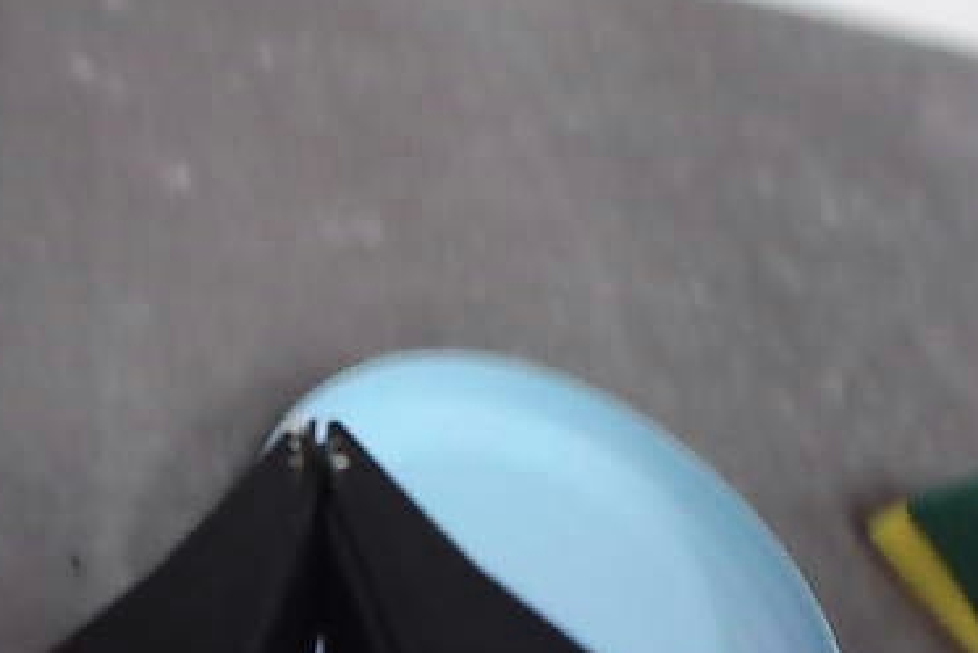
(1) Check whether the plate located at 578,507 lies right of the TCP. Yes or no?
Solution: yes
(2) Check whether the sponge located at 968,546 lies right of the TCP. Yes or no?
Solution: yes
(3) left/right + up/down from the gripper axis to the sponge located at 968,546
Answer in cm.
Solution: right: 24.3 centimetres / down: 19.8 centimetres
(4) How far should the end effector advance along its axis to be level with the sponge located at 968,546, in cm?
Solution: about 26.0 centimetres
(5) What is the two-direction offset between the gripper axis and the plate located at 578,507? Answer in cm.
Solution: right: 9.4 centimetres / down: 17.4 centimetres
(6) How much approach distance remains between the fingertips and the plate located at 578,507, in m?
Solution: about 0.249 metres
